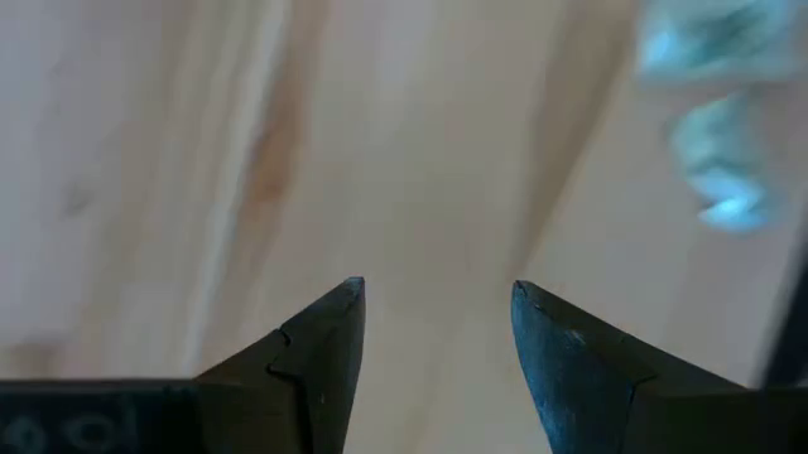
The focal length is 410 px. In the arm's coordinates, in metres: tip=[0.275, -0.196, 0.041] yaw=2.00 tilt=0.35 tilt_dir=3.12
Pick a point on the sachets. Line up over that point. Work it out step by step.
Sachets: at (713, 126)
Spot straight below the gripper: (416, 277)
Offset right in the picture ≈ 0.118 m
Offset up in the picture ≈ 0.057 m
Picture right, in the arm's axes = (cos(yaw), sin(yaw)) = (cos(2.00), sin(2.00)) = (-0.416, 0.909)
Picture up, in the arm's axes = (-sin(yaw), cos(yaw)) = (-0.909, -0.416)
Move = offset right × picture right + offset up × picture up = 0.118 × (-0.416, 0.909) + 0.057 × (-0.909, -0.416) = (-0.101, 0.084) m
Target = tip + move = (0.275, -0.196) + (-0.101, 0.084) = (0.174, -0.112) m
Length of the move = √((-0.101)² + 0.084²) = 0.131 m
Lined up to begin with (within 0.02 m)? 0.131 ≥ 0.02, so no
